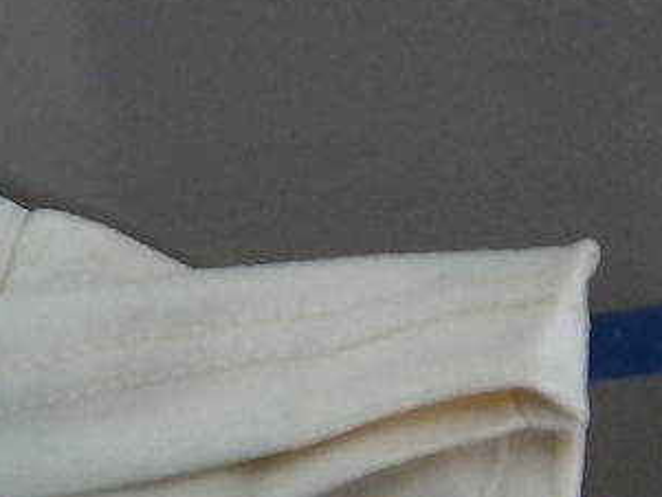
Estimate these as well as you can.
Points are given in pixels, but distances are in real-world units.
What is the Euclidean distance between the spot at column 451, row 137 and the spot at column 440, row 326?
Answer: Close to 3.1 cm.
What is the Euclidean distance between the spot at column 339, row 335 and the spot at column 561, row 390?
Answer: Close to 3.2 cm.
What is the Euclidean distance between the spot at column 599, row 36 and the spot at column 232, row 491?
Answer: Close to 8.6 cm.
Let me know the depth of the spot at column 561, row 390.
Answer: That's 13.6 cm.
